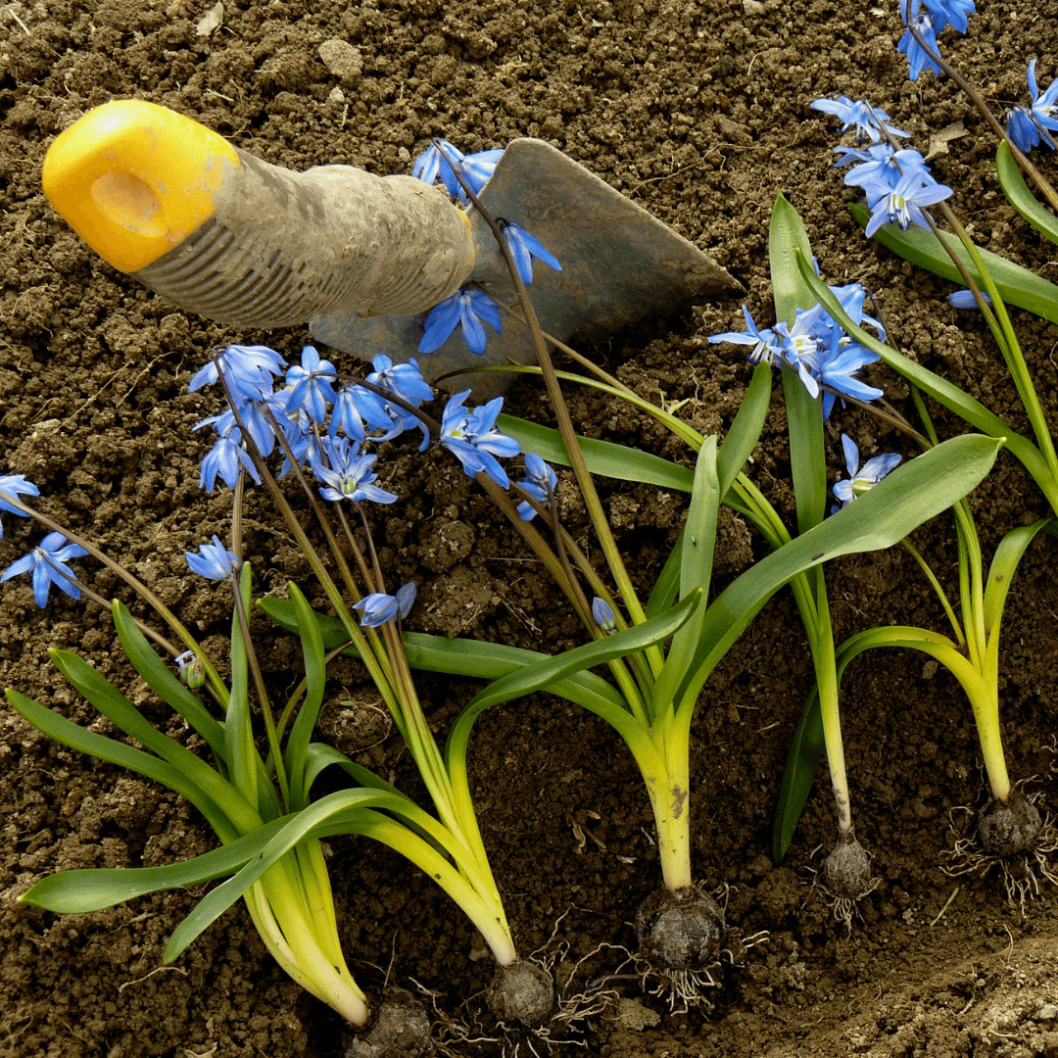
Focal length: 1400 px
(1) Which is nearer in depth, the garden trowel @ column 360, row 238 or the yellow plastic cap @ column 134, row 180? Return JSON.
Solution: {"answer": "yellow plastic cap"}
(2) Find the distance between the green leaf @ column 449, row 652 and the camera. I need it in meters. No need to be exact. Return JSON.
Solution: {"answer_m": 0.45}
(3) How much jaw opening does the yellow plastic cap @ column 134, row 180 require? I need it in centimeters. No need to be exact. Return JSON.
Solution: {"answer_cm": 4}
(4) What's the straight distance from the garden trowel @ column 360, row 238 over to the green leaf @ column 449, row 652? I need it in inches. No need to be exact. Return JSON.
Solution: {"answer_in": 5}
